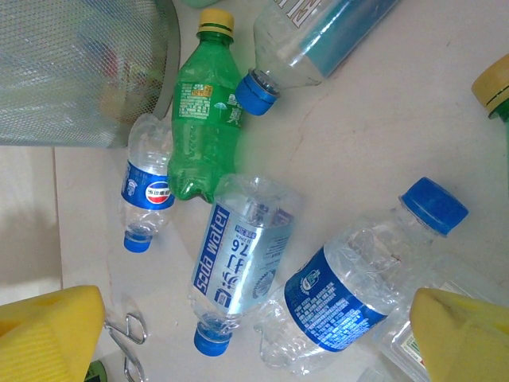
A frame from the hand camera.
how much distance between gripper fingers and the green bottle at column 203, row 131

approximately 18.4 cm

